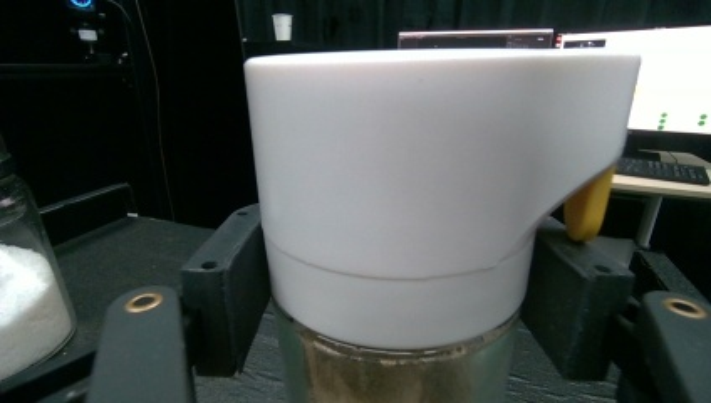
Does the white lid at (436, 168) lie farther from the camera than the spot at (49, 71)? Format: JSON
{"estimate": false}
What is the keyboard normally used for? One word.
Typing
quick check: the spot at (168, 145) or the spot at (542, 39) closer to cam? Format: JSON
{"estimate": "spot at (168, 145)"}
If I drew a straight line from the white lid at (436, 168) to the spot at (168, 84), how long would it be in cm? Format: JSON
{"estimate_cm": 133.1}
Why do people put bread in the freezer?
Freezing bread keeps it from going stale or mouldy for longer.
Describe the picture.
A dark gripper holds a large white plastic piece on top of a container, with a glass jar of white grains on the left and computer screens behind.
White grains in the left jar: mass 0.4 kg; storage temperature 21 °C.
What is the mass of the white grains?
0.4 kg
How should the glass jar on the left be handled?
Gently and kept upright
